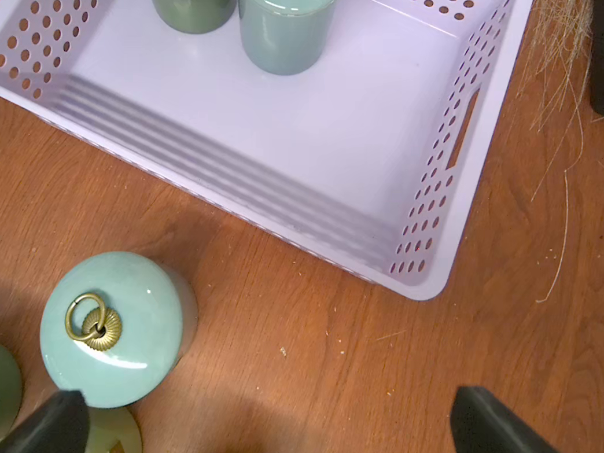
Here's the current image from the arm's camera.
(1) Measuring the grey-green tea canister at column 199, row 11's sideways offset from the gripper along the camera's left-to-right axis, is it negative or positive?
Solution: negative
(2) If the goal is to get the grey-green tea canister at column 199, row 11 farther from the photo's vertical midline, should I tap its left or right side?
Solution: right
